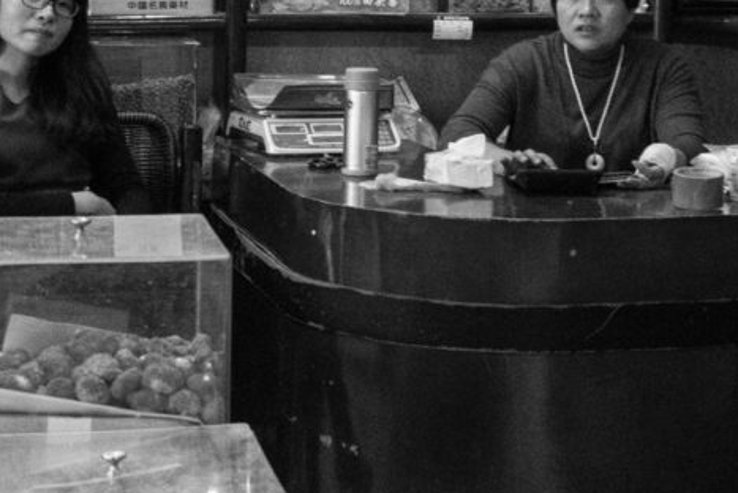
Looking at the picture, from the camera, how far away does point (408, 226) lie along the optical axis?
2830mm

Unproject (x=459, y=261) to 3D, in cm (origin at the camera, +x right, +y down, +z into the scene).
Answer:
(16, 3, 282)

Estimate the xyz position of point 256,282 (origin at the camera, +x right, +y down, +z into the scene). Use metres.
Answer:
(-0.23, 0.07, 3.27)

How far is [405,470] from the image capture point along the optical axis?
2893mm

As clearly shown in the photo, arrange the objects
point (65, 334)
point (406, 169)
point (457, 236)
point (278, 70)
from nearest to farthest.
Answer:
point (65, 334), point (457, 236), point (406, 169), point (278, 70)

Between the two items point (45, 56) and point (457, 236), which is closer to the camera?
point (457, 236)

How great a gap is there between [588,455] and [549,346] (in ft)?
0.69

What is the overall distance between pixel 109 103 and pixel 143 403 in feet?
5.94

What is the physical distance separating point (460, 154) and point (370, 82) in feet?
0.76

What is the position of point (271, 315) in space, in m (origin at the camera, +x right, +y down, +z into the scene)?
(-0.19, 0.13, 3.16)

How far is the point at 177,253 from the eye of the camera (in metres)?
1.92

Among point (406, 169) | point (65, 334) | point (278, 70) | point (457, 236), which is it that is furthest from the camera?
point (278, 70)

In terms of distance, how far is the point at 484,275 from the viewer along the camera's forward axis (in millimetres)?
2817

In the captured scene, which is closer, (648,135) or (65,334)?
(65,334)

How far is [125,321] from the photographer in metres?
1.90

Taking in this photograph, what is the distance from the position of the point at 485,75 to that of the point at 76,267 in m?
2.10

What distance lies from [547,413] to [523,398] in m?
0.05

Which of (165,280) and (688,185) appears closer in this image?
(165,280)

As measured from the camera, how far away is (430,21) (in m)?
4.39

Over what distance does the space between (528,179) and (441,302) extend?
0.36 metres

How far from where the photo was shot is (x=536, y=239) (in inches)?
110

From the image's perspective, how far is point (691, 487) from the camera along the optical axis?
2.93 m

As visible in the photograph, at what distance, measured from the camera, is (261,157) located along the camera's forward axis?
368 cm
